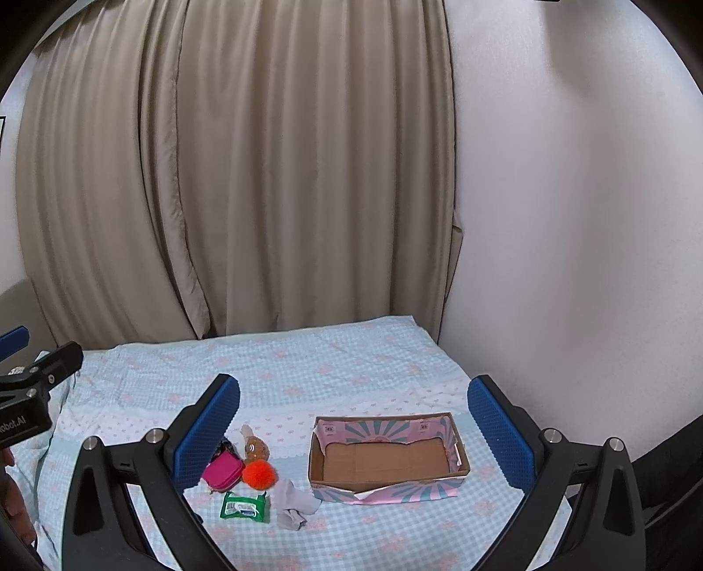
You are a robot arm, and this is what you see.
How far does the camera sit from the empty cardboard box at pixel column 387, row 457? (in inches) Tell me briefly. Estimated at 21.8 inches.
Along the viewing direction, how far away is the white wall at pixel column 571, row 220? (in inches) Tell me briefly. It's 19.5 inches away.
How far back from the lens is the surface at column 239, row 457? (in inches) Tell me briefly. That's 20.5 inches.
Along the camera's depth axis, how much farther is the surface at column 432, row 308 than the surface at column 188, row 341? (in inches) Tell me briefly. The surface at column 432, row 308 is 10.0 inches farther back.
